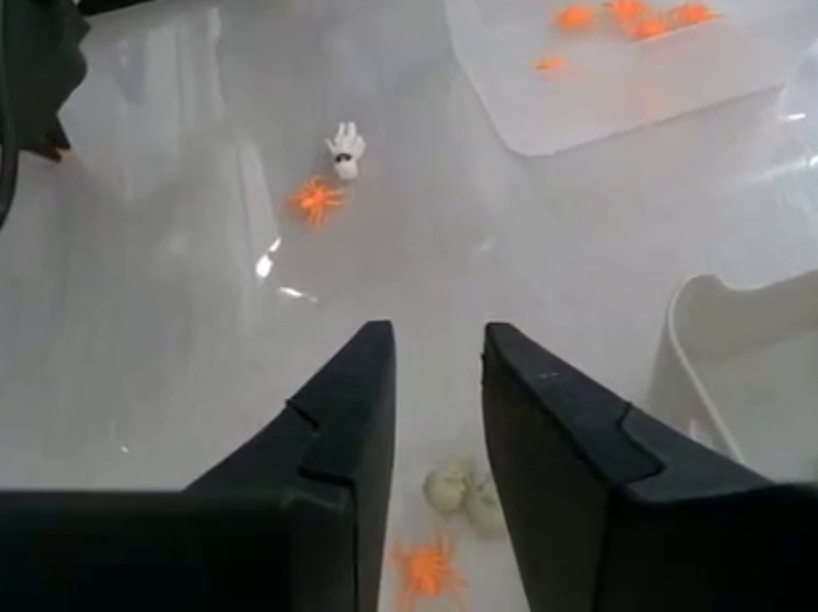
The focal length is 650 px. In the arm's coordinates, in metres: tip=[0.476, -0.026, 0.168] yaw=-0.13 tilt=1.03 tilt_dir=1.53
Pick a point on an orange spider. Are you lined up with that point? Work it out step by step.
Orange spider: at (429, 581)
Going straight down, the gripper lands at: (480, 570)
Error right in the image: about -0.019 m
Error up in the image: about -0.003 m
Image right, in the arm's axes = (cos(yaw), sin(yaw)) = (cos(-0.13), sin(-0.13)) = (0.992, -0.130)
Image up, in the arm's axes = (-sin(yaw), cos(yaw)) = (0.130, 0.992)
Move = error right * image right + error up * image up = -0.019 * (0.992, -0.130) + (-0.003) * (0.130, 0.992) = (-0.019, -0.001) m
New position = tip + move = (0.476, -0.026) + (-0.019, -0.001) = (0.457, -0.027) m
Distance to move = sqrt((-0.019)^2 + (-0.001)^2) = 0.019 m
Lined up (within 0.02 m)? 0.019 < 0.02, so yes
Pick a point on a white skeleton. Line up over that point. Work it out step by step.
White skeleton: at (346, 146)
Going straight down, the gripper lands at: (480, 570)
Error right in the image: about -0.055 m
Error up in the image: about 0.206 m
Image right, in the arm's axes = (cos(yaw), sin(yaw)) = (cos(-0.13), sin(-0.13)) = (0.992, -0.130)
Image up, in the arm's axes = (-sin(yaw), cos(yaw)) = (0.130, 0.992)
Move = error right * image right + error up * image up = -0.055 * (0.992, -0.130) + 0.206 * (0.130, 0.992) = (-0.028, 0.212) m
New position = tip + move = (0.476, -0.026) + (-0.028, 0.212) = (0.448, 0.186) m
Distance to move = sqrt((-0.028)^2 + 0.212^2) = 0.214 m
Already lined up (within 0.02 m)? 0.214 >= 0.02, so no
